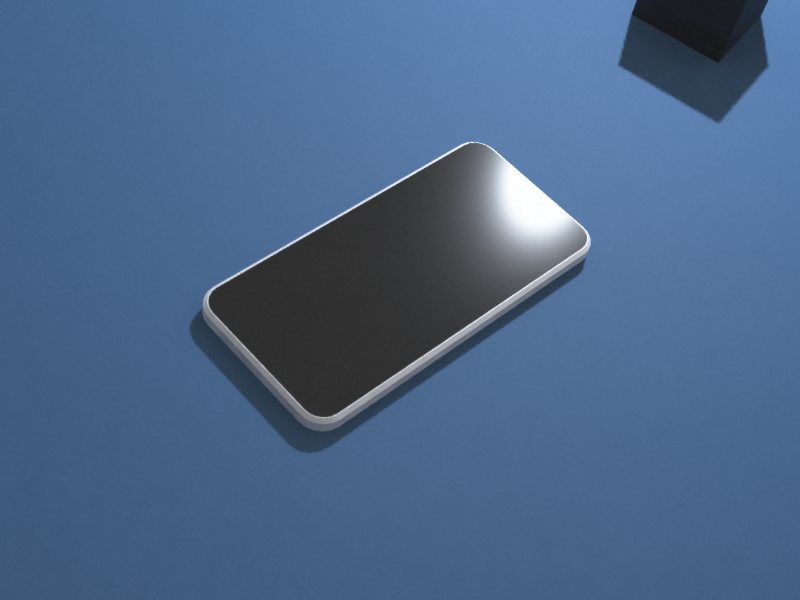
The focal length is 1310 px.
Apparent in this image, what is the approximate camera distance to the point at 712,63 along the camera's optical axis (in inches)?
25.49

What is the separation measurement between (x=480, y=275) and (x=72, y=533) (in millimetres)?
189

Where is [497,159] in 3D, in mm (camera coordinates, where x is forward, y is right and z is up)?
(572, 43, 61)

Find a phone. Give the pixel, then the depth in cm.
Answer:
(393, 283), 52.1 cm

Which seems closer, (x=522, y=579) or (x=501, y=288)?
(x=522, y=579)

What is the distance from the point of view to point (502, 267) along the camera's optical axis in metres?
0.535

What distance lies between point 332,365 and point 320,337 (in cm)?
1.3

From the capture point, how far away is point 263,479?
0.468 meters

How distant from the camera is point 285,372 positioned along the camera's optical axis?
1.598 feet

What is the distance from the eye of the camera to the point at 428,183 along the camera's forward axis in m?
0.557

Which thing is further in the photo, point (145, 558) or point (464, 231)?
point (464, 231)

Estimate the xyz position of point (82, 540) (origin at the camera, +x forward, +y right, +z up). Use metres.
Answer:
(0.443, -0.107, -0.081)

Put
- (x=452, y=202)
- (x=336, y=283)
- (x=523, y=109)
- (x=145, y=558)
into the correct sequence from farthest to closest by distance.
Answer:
(x=523, y=109), (x=452, y=202), (x=336, y=283), (x=145, y=558)

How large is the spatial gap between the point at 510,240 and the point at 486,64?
0.382ft

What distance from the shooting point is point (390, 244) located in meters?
0.533

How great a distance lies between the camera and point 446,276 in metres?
0.527

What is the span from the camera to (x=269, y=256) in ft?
1.706

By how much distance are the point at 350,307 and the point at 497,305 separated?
0.059m
